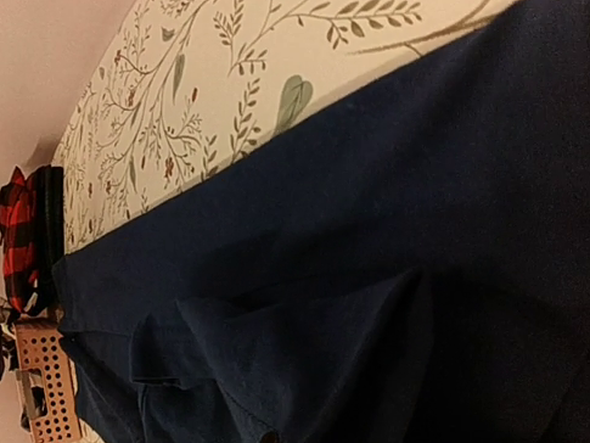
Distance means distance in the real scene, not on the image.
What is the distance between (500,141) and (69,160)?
55.3cm

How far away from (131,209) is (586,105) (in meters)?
0.300

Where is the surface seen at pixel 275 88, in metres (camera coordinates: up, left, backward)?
(0.058, 0.008, -0.174)

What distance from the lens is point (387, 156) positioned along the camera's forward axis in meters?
0.118

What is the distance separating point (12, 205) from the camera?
1.803 ft

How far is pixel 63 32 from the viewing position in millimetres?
366

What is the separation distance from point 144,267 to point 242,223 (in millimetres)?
123

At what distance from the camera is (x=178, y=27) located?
9.87 inches

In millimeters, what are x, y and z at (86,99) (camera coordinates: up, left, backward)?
(149, 249, -443)

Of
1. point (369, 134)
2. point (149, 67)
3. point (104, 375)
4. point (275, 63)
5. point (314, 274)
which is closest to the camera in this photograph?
point (369, 134)

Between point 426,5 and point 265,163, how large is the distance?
84 millimetres

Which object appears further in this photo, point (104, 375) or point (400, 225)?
point (104, 375)

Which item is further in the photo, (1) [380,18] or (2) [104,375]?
(2) [104,375]

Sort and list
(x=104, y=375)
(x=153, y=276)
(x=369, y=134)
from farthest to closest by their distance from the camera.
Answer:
(x=104, y=375) → (x=153, y=276) → (x=369, y=134)

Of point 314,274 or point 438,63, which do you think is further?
point 314,274

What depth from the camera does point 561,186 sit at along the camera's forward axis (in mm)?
80

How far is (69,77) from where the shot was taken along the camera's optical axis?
452 mm

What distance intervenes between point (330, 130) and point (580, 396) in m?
0.109

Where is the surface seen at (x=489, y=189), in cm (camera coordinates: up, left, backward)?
(0.8, -4.8, -9.5)

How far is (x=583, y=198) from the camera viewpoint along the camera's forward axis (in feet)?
0.251

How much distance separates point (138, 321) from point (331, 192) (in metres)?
0.212

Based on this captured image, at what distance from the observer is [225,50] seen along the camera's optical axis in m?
0.205

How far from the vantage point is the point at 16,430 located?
68.4 cm
